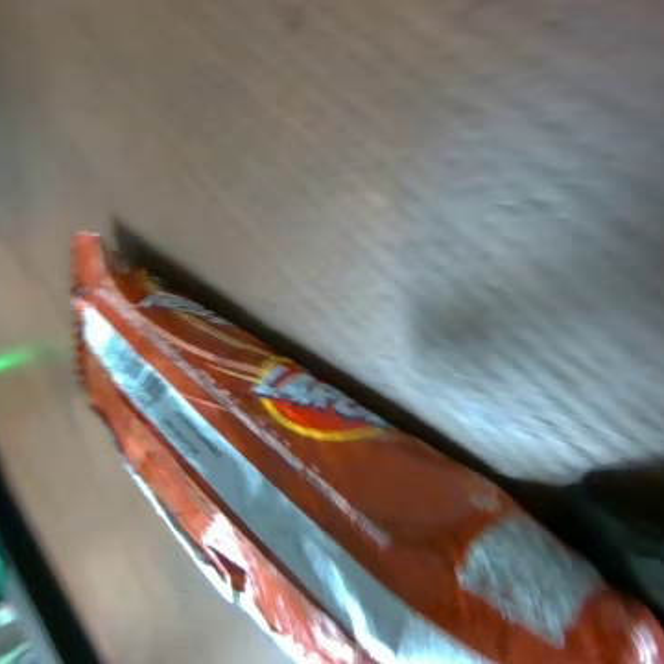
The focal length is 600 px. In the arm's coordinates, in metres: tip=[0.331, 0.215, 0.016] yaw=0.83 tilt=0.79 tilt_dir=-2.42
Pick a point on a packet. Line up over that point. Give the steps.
Packet: pixel (314, 460)
Where the gripper would land: (322, 514)
Offset right in the picture ≈ -0.008 m
Offset up in the picture ≈ 0.005 m
Picture right, in the arm's axes = (cos(yaw), sin(yaw)) = (cos(0.83), sin(0.83)) = (0.675, 0.738)
Picture up, in the arm's axes = (-sin(yaw), cos(yaw)) = (-0.738, 0.675)
Move = offset right · picture right + offset up · picture up = -0.008 · (0.675, 0.738) + 0.005 · (-0.738, 0.675) = (-0.009, -0.003) m
New position = tip + move = (0.331, 0.215) + (-0.009, -0.003) = (0.322, 0.212) m
Length of the move = √((-0.009)² + (-0.003)²) = 0.009 m
Lined up already (within 0.02 m)? 0.009 < 0.02, so yes
